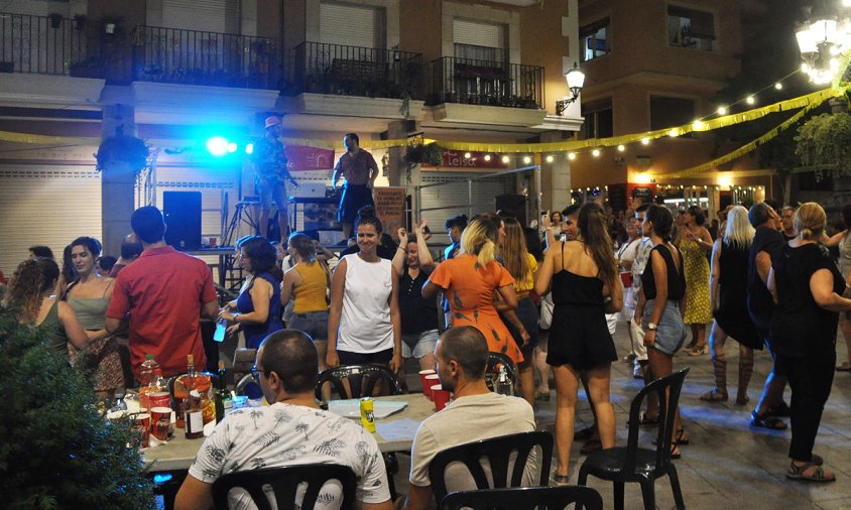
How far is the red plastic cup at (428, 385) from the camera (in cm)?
384.8
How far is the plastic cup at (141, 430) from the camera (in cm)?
319.3
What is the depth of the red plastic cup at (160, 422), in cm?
323.6
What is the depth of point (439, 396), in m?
3.580
